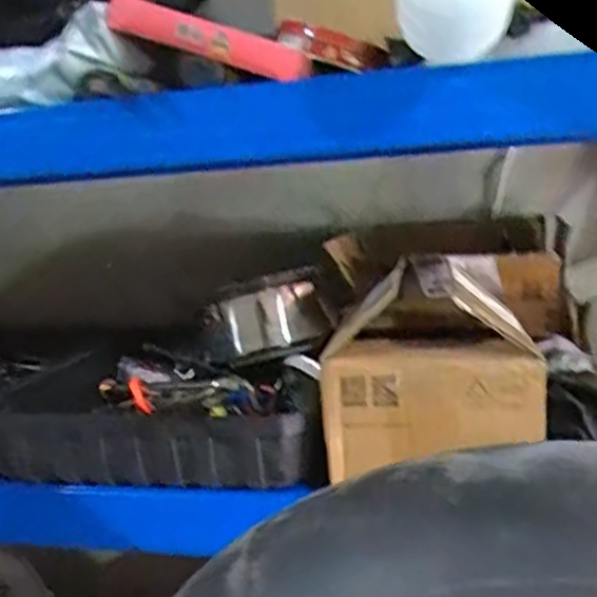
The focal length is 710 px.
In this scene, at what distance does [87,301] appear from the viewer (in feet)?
3.593

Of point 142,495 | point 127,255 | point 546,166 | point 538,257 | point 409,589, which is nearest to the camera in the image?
point 409,589

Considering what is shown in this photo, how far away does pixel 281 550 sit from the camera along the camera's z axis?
304 mm

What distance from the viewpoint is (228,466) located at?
55.2 cm

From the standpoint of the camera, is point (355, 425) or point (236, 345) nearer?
point (355, 425)

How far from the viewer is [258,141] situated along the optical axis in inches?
20.64

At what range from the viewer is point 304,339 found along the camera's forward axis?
2.271ft

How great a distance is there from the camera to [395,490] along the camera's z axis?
294 mm

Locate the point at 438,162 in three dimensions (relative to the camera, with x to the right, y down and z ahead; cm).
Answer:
(15.8, -15.3, 80.7)

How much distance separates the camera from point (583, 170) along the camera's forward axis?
824 mm

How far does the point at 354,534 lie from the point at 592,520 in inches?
3.54

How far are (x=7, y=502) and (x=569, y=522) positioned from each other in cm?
47.1

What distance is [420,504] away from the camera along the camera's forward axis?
28.3 cm

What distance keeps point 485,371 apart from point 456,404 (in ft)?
0.097

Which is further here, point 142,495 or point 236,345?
point 236,345

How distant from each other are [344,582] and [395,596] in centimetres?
2.1

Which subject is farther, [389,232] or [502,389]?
[389,232]

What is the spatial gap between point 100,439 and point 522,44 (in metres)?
0.426

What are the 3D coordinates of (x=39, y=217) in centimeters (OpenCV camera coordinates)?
(-32.6, -10.2, 89.7)

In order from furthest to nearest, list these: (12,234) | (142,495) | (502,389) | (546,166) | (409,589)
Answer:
(12,234) > (546,166) > (142,495) > (502,389) > (409,589)

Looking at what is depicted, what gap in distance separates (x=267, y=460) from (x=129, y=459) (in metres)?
0.123

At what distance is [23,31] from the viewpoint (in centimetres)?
65.8

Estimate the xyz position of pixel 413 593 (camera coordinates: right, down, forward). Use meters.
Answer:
(0.043, 0.111, 0.269)
